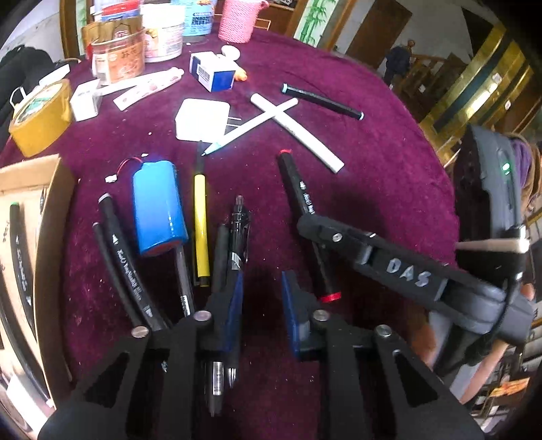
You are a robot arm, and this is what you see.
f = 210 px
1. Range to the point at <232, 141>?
20.2 centimetres
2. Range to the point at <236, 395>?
10.8 centimetres
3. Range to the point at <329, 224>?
13.7 centimetres
